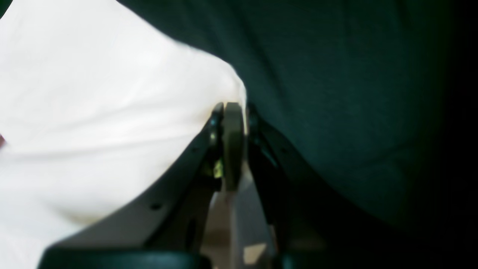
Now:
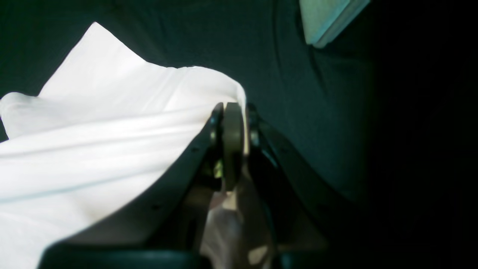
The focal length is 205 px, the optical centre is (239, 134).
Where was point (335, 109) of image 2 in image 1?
[410, 37]
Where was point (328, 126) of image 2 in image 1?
[399, 61]
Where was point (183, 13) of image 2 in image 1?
out of view
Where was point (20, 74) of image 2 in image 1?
out of view
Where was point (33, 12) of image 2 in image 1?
out of view
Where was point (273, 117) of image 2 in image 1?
[324, 44]
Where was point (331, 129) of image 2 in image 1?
[402, 64]
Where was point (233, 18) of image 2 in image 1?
out of view
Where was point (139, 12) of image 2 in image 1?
out of view
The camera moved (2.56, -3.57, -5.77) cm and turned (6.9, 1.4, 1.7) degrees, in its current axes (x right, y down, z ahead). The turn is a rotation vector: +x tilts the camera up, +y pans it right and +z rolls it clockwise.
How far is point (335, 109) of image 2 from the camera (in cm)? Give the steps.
In image 1: (410, 37)
Lens distortion: small
Without the rotation = (410, 37) rotated by (-6.9, -1.4, -1.7) degrees = (391, 63)
Disparity in x = 391 − 335 = 56 px
Pixels from centre = 391 − 239 = 152 px
Depth = (focal length × move right − pixels from centre × move ahead) ÷ disparity = (205 × 2.56 − 152 × (-5.77)) ÷ 56 = (524.8 − (-877.04)) ÷ 56 = 1401.84 ÷ 56 = 25.0 cm
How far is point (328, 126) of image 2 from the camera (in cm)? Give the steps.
In image 1: (399, 61)
Lens distortion: small
Without the rotation = (399, 61) rotated by (-6.9, -1.4, -1.7) degrees = (384, 85)
Disparity in x = 384 − 328 = 56 px
Pixels from centre = 384 − 239 = 145 px
Depth = (focal length × move right − pixels from centre × move ahead) ÷ disparity = (205 × 2.56 − 145 × (-5.77)) ÷ 56 = (524.8 − (-836.65)) ÷ 56 = 1361.45 ÷ 56 = 24.3 cm
